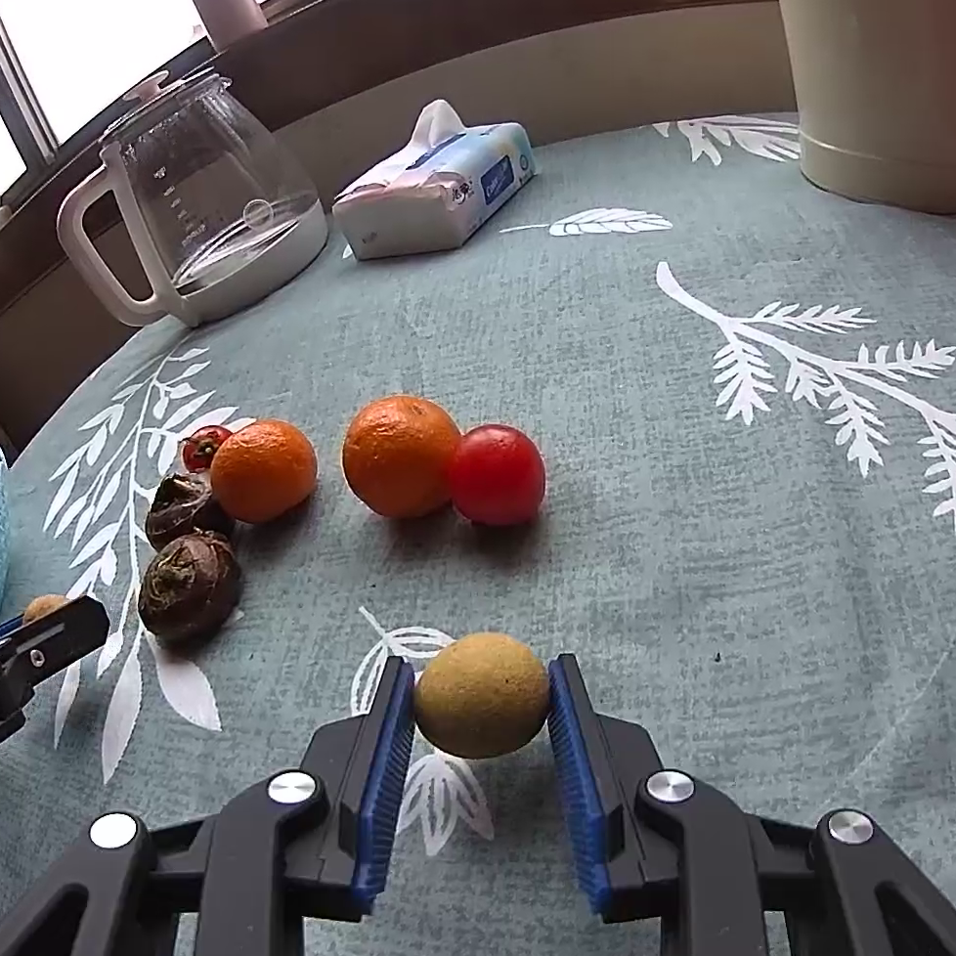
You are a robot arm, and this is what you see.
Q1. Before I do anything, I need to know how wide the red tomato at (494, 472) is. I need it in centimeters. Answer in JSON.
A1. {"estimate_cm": 2.7}

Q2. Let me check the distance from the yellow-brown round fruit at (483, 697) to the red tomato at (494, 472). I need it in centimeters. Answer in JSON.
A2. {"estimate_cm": 7.1}

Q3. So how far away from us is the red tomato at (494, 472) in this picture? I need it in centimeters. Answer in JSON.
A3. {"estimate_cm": 16.3}

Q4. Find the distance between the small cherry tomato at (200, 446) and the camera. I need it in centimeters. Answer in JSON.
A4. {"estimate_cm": 23.5}

